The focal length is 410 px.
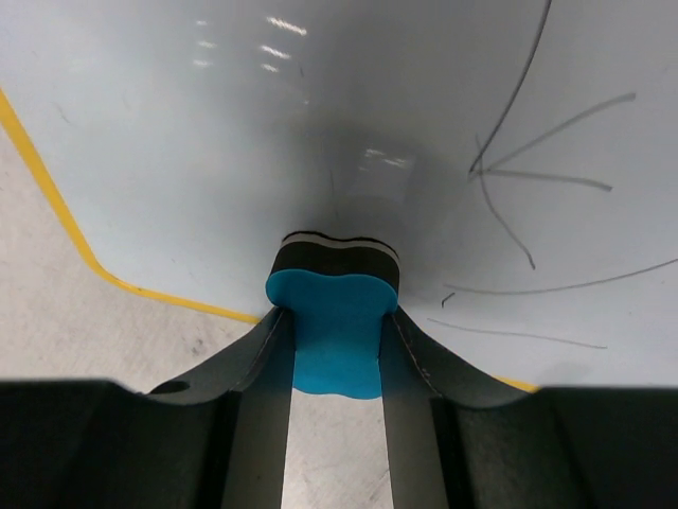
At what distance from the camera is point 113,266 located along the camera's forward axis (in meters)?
0.178

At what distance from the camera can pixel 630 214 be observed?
0.111m

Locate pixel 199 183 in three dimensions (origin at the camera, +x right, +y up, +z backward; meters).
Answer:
(-0.045, 0.024, -0.132)

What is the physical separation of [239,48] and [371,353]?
10.0 centimetres

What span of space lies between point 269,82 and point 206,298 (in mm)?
113

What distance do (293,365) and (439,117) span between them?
89 millimetres

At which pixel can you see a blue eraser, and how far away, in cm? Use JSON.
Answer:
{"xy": [334, 292], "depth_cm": 13.2}

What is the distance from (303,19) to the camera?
88mm

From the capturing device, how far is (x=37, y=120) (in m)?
0.122

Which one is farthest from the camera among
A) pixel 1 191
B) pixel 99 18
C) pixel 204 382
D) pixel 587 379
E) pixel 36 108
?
pixel 1 191

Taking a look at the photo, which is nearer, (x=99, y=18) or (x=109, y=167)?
(x=99, y=18)

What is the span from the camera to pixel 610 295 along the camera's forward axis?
13.5 cm

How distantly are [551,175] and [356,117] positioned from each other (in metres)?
0.052

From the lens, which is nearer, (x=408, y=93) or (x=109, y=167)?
(x=408, y=93)

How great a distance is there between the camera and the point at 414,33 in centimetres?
8.6

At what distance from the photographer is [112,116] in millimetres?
117

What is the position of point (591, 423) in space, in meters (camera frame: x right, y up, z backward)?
(0.020, -0.013, -0.033)

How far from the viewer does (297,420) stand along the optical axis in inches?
8.97
